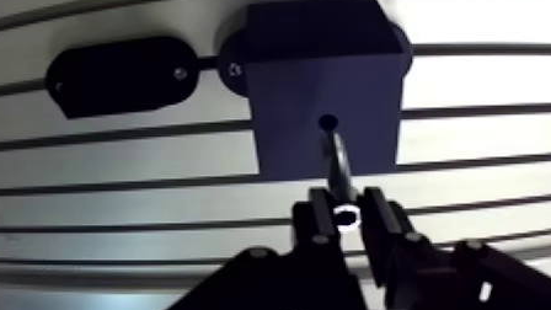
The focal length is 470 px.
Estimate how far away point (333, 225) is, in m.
0.146
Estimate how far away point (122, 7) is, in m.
0.263
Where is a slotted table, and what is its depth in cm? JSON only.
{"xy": [543, 84], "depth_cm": 28.9}
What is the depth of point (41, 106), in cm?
31.1
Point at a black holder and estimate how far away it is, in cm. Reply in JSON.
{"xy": [118, 75], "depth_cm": 27.8}
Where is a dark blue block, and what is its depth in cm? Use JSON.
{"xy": [290, 58], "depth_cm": 21.0}
